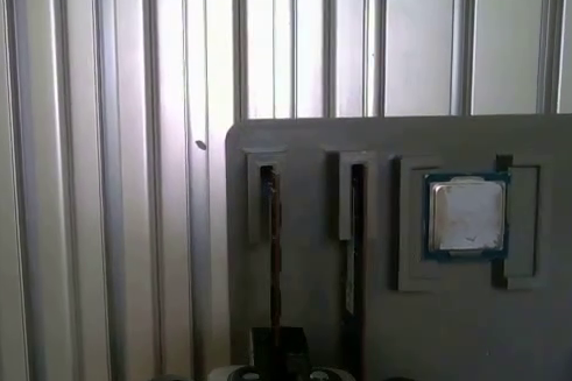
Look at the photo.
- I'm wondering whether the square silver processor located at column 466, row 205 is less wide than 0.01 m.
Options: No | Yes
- No
